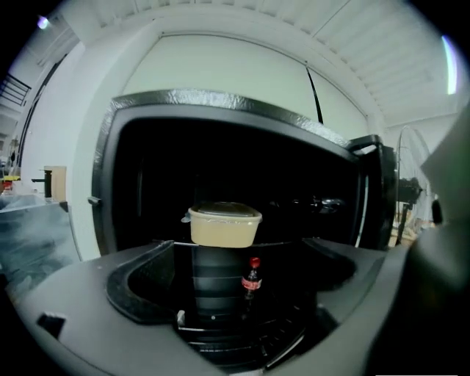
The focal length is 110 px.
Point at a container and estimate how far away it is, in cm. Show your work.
Location: (225, 225)
Opposite edges: (190, 223), (258, 226)
Span in the image = √((258 - 190)² + (226 - 223)²) = 68 px
Physical span ≈ 9.2 cm
Depth = focal length · physical span / span in the image = 110 · 9.2 / 68 = 14.9 cm
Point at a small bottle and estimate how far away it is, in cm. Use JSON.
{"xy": [251, 275], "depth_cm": 26.3}
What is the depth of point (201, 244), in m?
0.137
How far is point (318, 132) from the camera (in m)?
0.100
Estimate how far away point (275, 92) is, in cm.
71.2
